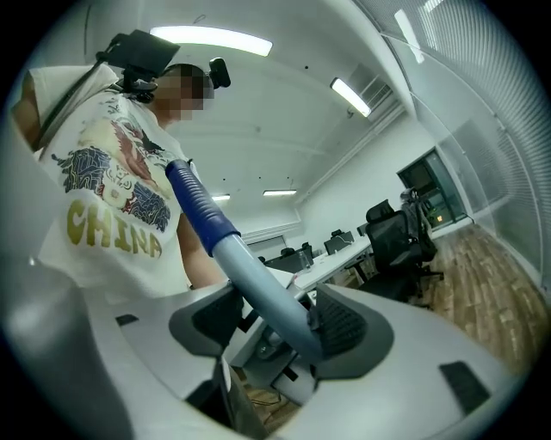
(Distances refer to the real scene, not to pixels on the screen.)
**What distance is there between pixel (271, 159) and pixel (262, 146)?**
About 0.57 meters

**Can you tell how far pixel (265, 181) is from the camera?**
About 4.33 meters

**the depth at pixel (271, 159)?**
About 3.46 meters

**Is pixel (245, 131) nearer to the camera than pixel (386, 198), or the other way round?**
Pixel (245, 131)

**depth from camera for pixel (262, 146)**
About 2.94 meters

